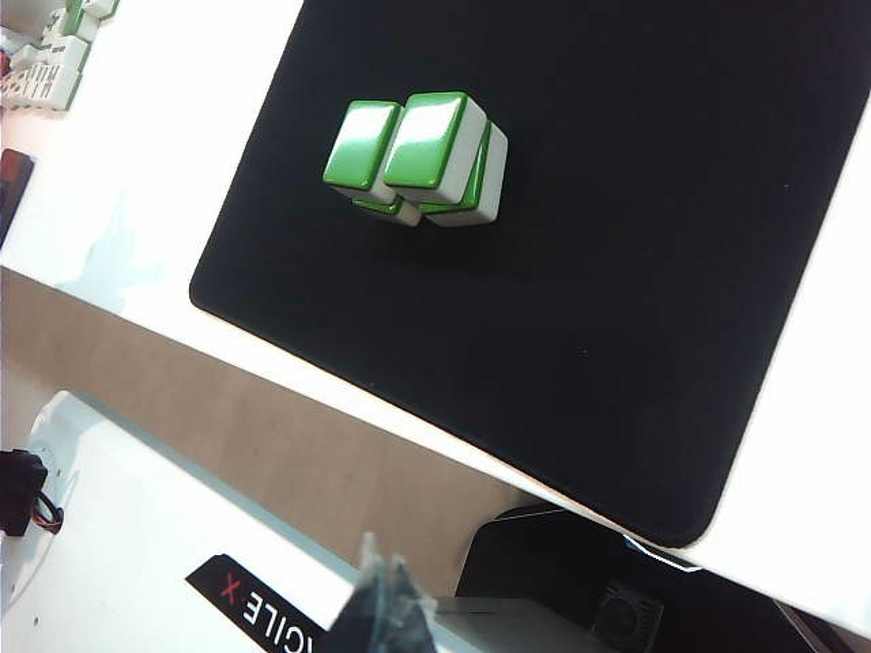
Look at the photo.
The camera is 23cm above the table.
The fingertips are 15cm off the table.
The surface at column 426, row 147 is 5cm above the table.
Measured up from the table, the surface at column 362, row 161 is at 5cm.
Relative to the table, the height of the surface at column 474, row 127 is 3cm.
